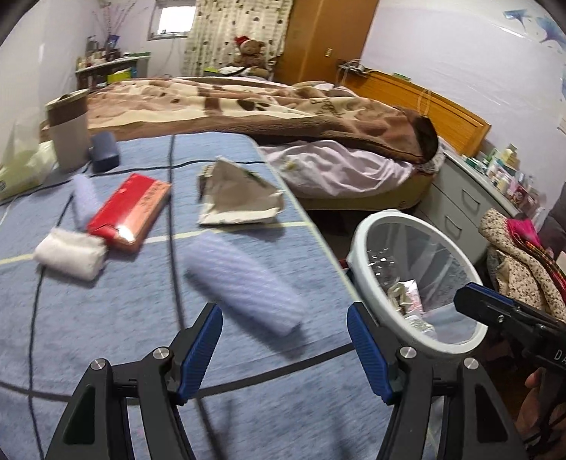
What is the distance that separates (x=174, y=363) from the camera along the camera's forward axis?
0.217ft

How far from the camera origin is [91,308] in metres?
0.143

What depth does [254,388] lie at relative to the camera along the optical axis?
0.136 metres

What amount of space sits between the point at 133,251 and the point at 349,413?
0.784 feet

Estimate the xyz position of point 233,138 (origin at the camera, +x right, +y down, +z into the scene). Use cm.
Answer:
(-9.9, -18.4, 43.8)

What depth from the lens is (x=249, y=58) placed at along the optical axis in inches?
79.29

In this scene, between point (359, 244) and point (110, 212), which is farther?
point (359, 244)

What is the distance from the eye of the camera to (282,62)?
204.2 centimetres

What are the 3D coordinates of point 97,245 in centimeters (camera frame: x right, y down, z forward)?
(-17.7, 1.1, 17.1)

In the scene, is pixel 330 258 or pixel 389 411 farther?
pixel 330 258

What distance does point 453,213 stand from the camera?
2.510ft

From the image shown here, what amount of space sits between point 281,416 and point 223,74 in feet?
8.162

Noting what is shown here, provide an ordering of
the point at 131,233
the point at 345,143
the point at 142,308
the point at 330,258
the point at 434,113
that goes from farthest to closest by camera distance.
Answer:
the point at 434,113 > the point at 345,143 > the point at 330,258 > the point at 131,233 > the point at 142,308

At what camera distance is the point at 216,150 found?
1.267ft

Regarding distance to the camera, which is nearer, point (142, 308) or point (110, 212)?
point (142, 308)

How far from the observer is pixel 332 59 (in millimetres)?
1670

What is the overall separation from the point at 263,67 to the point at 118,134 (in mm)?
2249

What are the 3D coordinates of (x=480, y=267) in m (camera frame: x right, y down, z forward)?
(0.757, 0.127, 0.648)

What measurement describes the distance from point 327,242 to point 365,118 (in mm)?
589

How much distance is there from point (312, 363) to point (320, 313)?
4.8 centimetres

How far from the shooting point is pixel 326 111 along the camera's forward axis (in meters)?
0.963

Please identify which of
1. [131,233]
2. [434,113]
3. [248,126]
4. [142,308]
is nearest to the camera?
[142,308]

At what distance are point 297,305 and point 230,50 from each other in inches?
108.98
